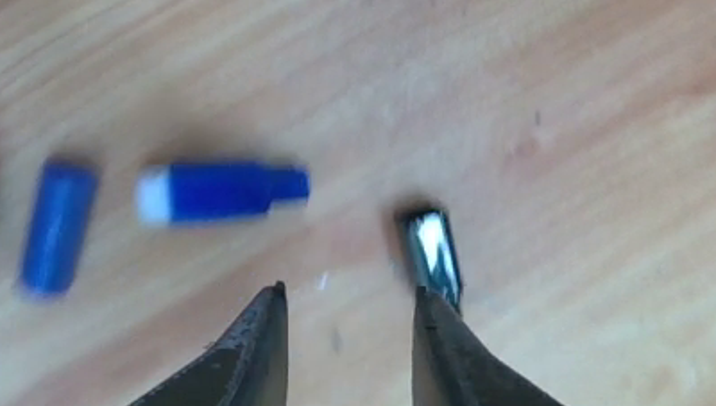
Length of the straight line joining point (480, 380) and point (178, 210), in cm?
Approx. 10.0 cm.
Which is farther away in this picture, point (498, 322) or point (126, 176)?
Point (498, 322).
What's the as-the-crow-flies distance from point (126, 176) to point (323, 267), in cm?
Approx. 5.5 cm.
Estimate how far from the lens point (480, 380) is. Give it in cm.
Approx. 9.8 cm.
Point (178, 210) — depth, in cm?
Approx. 17.8 cm.
